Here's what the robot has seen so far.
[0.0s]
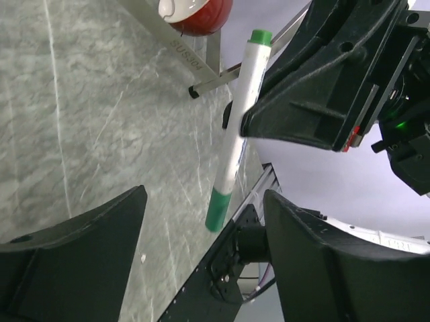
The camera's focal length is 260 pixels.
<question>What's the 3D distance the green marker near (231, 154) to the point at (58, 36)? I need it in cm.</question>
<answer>around 25.7 centimetres</answer>
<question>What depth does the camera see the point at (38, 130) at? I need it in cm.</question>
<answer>around 24.2 centimetres</answer>
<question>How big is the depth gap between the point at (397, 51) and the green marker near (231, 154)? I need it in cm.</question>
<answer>around 2.3 centimetres</answer>
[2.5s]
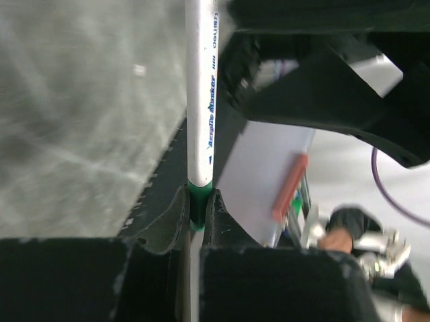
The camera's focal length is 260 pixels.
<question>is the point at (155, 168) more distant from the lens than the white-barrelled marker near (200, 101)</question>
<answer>yep</answer>
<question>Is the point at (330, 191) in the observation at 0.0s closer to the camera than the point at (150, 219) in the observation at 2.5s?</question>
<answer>nope</answer>
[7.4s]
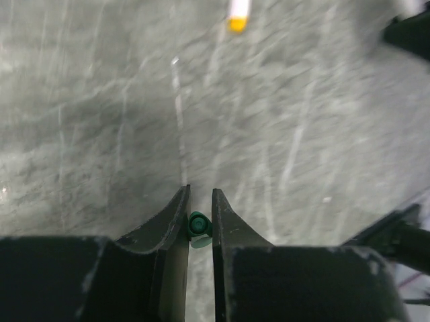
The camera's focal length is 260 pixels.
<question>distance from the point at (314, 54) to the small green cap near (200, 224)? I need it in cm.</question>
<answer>around 19.0 centimetres</answer>
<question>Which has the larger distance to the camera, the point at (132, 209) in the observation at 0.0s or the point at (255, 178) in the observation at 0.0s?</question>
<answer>the point at (255, 178) in the observation at 0.0s</answer>
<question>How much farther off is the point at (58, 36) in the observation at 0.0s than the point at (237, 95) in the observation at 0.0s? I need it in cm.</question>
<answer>around 14.0 centimetres</answer>
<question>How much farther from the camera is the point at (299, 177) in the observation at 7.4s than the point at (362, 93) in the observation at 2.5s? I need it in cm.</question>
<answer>8.3 centimetres</answer>
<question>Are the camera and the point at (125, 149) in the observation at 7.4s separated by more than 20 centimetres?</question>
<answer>nope</answer>
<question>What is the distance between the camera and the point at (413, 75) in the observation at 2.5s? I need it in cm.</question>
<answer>around 14.3 centimetres</answer>
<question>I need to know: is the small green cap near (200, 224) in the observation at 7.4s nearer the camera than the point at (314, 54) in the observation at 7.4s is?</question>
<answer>yep</answer>
